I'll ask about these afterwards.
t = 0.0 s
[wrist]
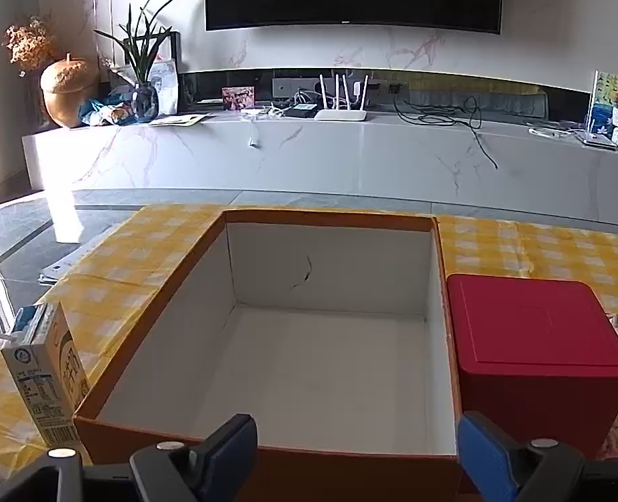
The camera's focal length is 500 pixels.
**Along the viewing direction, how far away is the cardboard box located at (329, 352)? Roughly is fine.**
0.5 m

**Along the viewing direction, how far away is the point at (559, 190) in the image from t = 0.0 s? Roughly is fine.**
1.8 m

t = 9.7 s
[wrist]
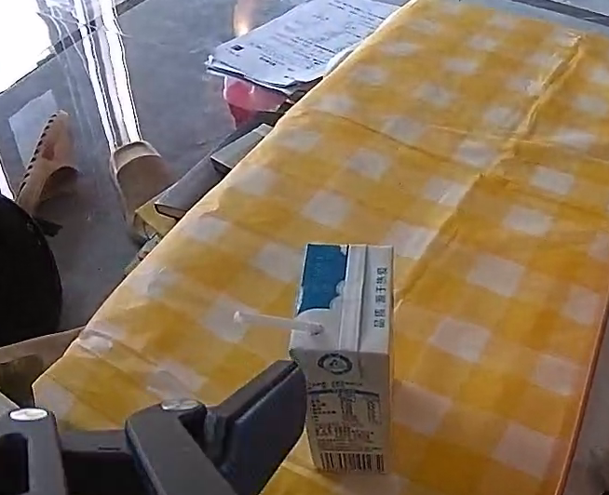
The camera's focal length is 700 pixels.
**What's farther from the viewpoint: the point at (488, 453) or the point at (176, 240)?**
the point at (176, 240)

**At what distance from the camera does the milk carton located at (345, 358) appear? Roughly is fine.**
0.3 m

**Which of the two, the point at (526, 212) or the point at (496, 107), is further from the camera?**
the point at (496, 107)

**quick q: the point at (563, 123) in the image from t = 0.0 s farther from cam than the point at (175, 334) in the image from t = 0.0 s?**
yes

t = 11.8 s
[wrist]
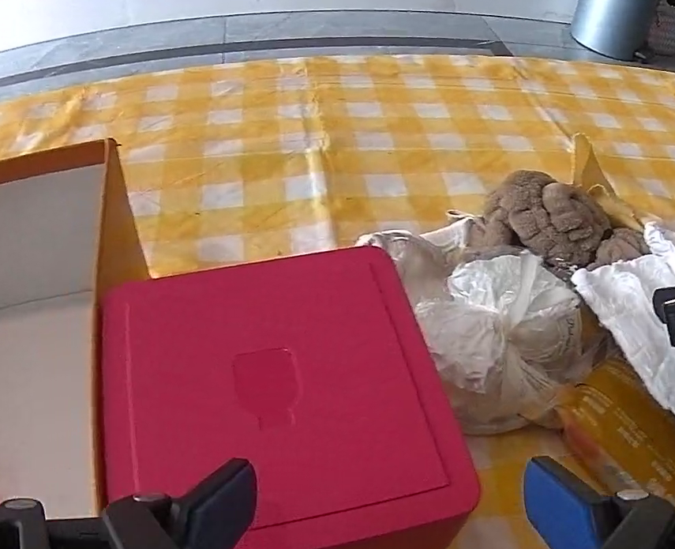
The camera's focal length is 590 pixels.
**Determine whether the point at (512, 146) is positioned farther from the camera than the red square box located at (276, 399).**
yes

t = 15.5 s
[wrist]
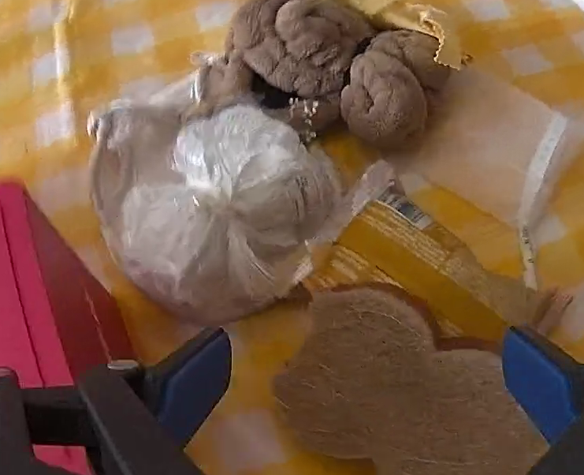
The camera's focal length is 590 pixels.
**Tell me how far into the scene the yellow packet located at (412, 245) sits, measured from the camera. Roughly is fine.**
0.3 m

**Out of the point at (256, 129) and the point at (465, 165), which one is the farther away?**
the point at (465, 165)

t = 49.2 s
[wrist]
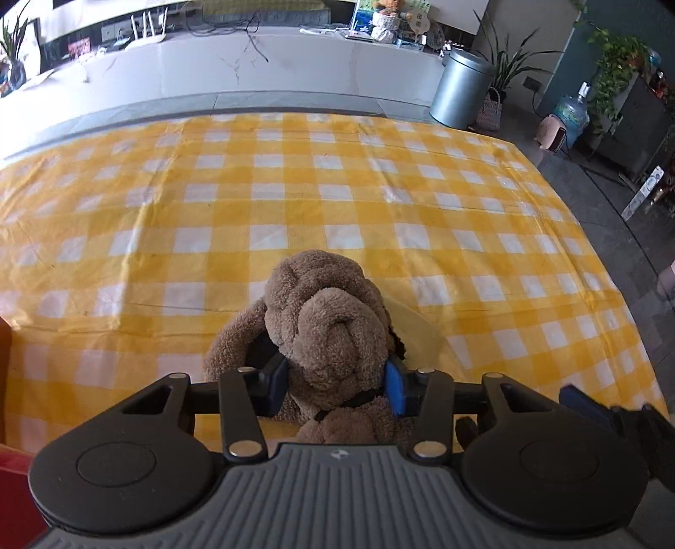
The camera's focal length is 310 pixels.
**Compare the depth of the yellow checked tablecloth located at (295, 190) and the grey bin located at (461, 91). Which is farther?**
the grey bin

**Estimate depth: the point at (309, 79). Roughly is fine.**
1.3 m

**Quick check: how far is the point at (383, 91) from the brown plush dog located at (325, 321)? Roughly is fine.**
1.6 m

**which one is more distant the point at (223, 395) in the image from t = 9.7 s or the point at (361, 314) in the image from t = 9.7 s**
the point at (223, 395) in the image from t = 9.7 s

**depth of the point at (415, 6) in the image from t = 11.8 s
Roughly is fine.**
1.7 m

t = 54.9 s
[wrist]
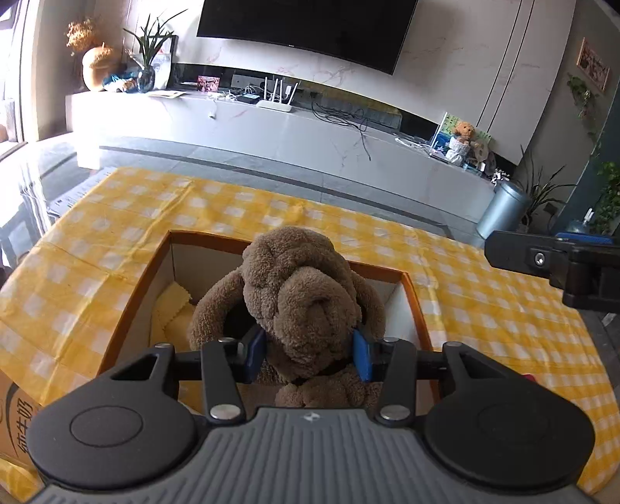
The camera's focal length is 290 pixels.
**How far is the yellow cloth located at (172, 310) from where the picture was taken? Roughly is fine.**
0.2 m

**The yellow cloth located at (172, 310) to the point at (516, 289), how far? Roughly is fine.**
0.6 m

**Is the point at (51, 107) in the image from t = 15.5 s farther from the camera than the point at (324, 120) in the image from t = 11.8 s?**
no

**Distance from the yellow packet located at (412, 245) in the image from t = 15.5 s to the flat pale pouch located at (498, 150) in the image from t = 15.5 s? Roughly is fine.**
0.1 m

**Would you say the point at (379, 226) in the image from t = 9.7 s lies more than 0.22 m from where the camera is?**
yes

